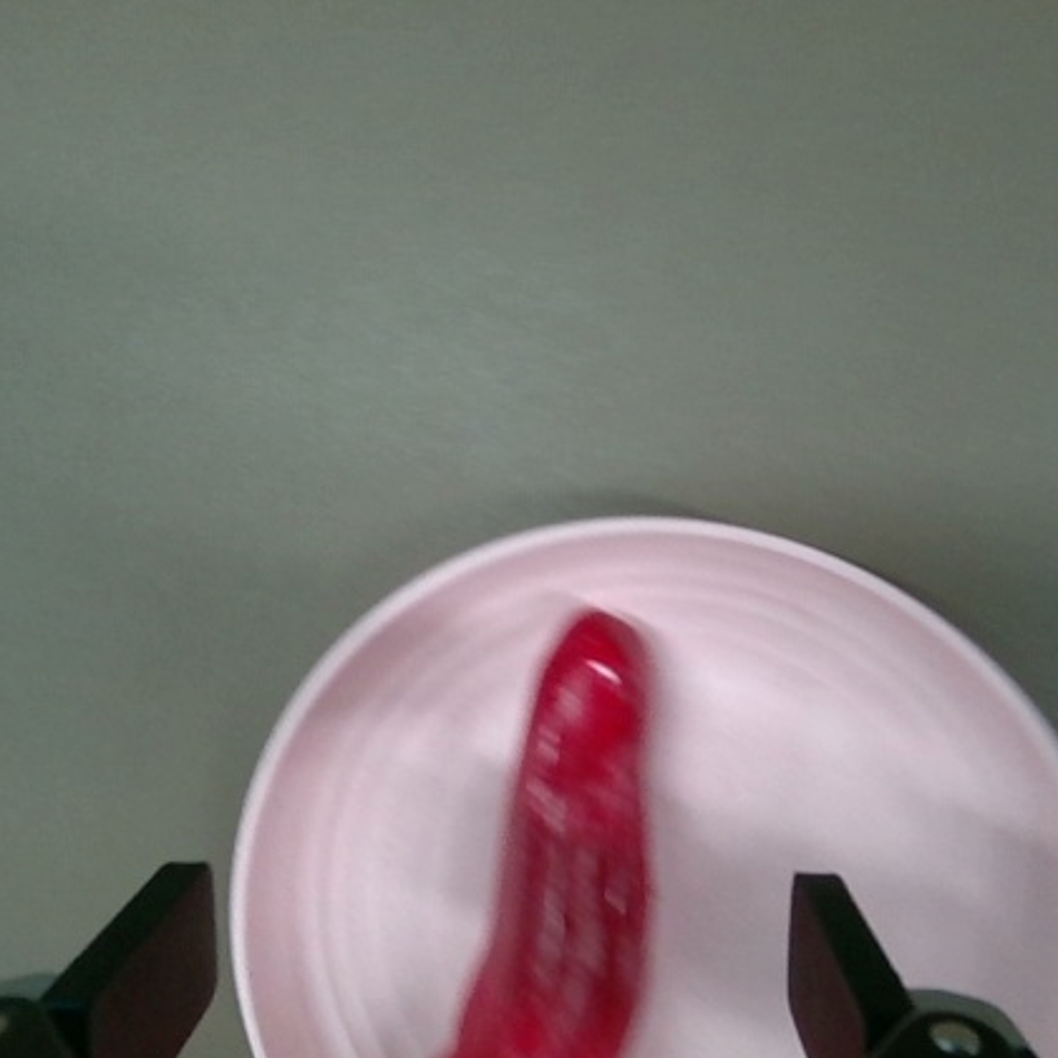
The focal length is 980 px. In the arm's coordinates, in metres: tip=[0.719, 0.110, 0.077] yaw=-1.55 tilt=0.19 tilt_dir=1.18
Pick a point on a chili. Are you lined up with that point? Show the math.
Chili: at (563, 913)
Where the gripper would land: (558, 837)
Error right in the picture ≈ 0.001 m
Error up in the picture ≈ -0.017 m
Picture right, in the arm's axes = (cos(yaw), sin(yaw)) = (cos(-1.55), sin(-1.55)) = (0.021, -1.000)
Picture up, in the arm's axes = (-sin(yaw), cos(yaw)) = (1.000, 0.021)
Move = error right · picture right + error up · picture up = 0.001 · (0.021, -1.000) + (-0.017) · (1.000, 0.021) = (-0.017, -0.001) m
Goal = tip + move = (0.719, 0.110) + (-0.017, -0.001) = (0.702, 0.109) m
Length of the move = √((-0.017)² + (-0.001)²) = 0.017 m
Lined up (within 0.02 m)? 0.017 < 0.02, so yes
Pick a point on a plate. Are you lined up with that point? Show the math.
Plate: at (895, 774)
Where the gripper would land: (558, 837)
Error right in the picture ≈ 0.073 m
Error up in the picture ≈ 0.011 m
Picture right, in the arm's axes = (cos(yaw), sin(yaw)) = (cos(-1.55), sin(-1.55)) = (0.021, -1.000)
Picture up, in the arm's axes = (-sin(yaw), cos(yaw)) = (1.000, 0.021)
Move = error right · picture right + error up · picture up = 0.073 · (0.021, -1.000) + 0.011 · (1.000, 0.021) = (0.013, -0.073) m
Goal = tip + move = (0.719, 0.110) + (0.013, -0.073) = (0.732, 0.037) m
Length of the move = √(0.013² + (-0.073)²) = 0.074 m
Lined up (within 0.02 m)? 0.074 ≥ 0.02, so no
